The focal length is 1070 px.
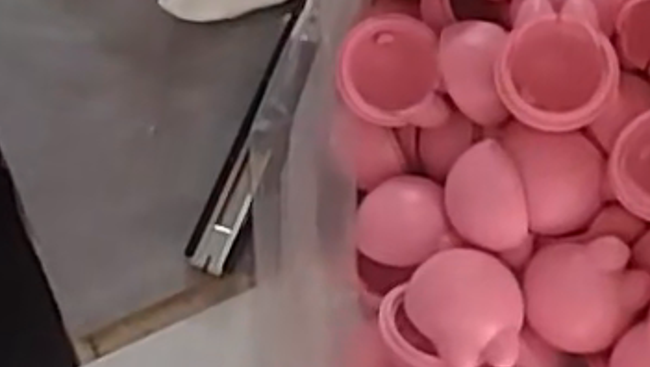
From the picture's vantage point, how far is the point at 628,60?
0.278 m

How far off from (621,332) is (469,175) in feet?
0.176

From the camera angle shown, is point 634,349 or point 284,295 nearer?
point 634,349

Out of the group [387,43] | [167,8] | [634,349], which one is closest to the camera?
[634,349]

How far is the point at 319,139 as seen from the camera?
0.309 m

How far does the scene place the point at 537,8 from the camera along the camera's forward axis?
0.267 meters

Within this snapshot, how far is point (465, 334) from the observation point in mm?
258

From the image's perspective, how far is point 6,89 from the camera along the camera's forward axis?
0.332m

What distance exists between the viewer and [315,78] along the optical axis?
0.312 metres

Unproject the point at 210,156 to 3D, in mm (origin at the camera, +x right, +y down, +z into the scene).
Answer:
(-35, -8, 322)

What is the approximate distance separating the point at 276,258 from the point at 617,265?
3.81 inches

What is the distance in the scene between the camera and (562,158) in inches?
10.68

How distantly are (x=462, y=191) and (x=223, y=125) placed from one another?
85 millimetres

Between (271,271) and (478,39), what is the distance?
0.289 ft

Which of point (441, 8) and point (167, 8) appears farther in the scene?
point (167, 8)

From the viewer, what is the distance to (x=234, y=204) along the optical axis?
0.312 meters

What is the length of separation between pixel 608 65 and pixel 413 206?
0.062 metres

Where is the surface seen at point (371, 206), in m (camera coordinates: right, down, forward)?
(0.013, 0.006, 0.291)

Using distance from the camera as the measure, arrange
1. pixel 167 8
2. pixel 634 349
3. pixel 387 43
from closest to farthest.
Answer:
1. pixel 634 349
2. pixel 387 43
3. pixel 167 8

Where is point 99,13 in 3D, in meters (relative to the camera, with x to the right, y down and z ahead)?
(-0.071, -0.053, 0.335)

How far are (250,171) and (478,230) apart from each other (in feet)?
0.249

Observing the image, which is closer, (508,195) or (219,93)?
(508,195)

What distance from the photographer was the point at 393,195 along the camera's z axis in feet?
0.947
